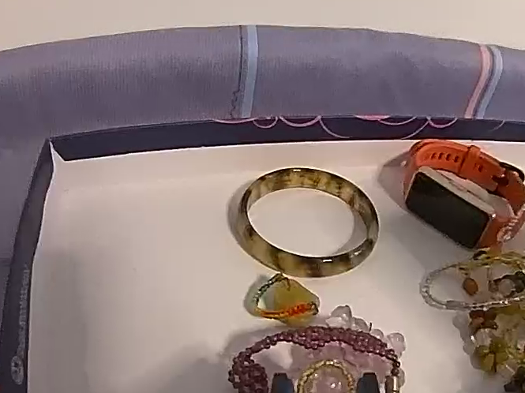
- To slide the orange watch toward the centre of the photo, which side of it should I push, left or right?
- right
- Between the orange watch and the image centre, which has the smaller pixel x-coordinate, the centre or the object?
- the centre
